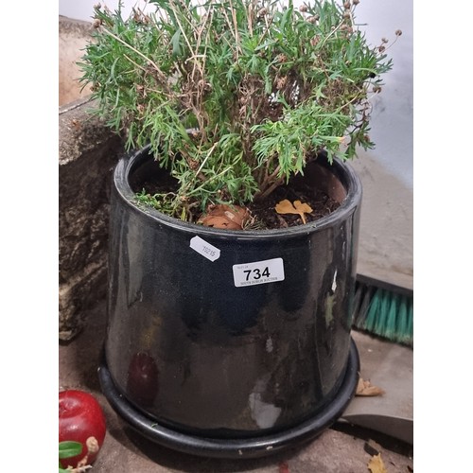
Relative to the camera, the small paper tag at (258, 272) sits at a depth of 115.8 centimetres.
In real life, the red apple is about 10.2 centimetres long.
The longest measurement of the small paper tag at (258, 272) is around 6.1 centimetres.
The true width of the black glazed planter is 36.8 centimetres.
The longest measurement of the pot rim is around 30.4 centimetres.
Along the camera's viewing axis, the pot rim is 114.1 centimetres out.
